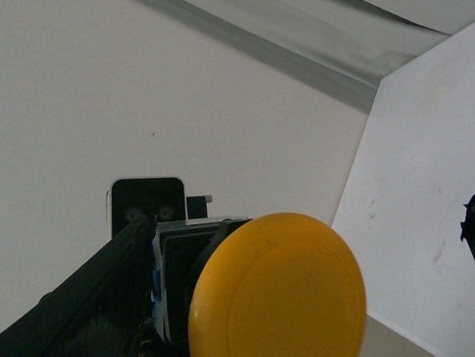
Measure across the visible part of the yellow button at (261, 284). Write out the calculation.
Physical span ≈ 3.3 cm
Edges: (196, 284), (363, 284)
Span in pixels = 363 - 196 = 167 px
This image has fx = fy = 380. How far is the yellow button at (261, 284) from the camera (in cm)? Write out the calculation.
Depth = focal length · physical span / span in pixels = 380 · 3.3 / 167 = 7.5 cm
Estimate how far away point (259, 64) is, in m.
0.851
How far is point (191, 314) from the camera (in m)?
0.071
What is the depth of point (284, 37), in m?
0.832
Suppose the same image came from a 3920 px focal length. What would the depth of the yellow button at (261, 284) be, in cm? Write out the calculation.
Depth = focal length · physical span / span in pixels = 3920 · 3.3 / 167 = 77.5 cm
